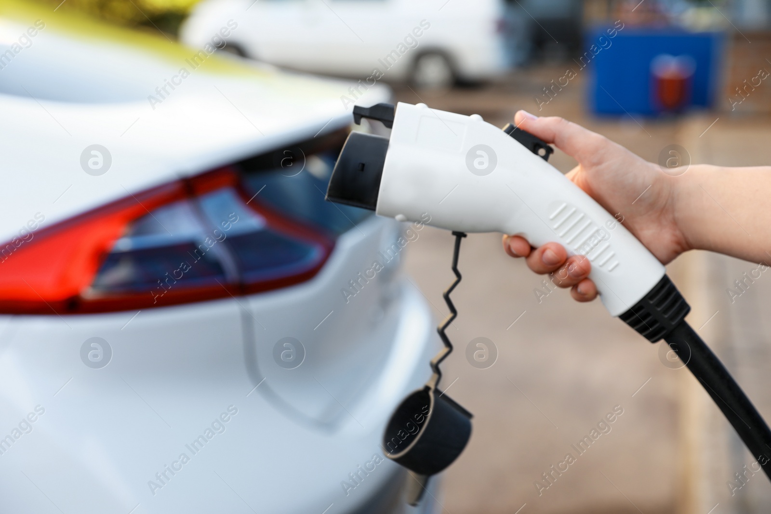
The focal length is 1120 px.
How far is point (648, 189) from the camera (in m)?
0.971
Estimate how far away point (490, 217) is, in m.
0.816
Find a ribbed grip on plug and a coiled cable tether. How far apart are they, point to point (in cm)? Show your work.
Ribbed grip on plug: pixel (658, 311), depth ≈ 83.9 cm
Coiled cable tether: pixel (449, 317), depth ≈ 84.9 cm
Offset in the image plane ≈ 15.5 cm
Depth offset = 84.9 - 83.9 = 1.0 cm
Straight-line distance = √(offset in the image plane² + depth offset²) = √(15.5² + 1.0²) = 15.5 cm
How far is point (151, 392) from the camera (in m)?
0.960
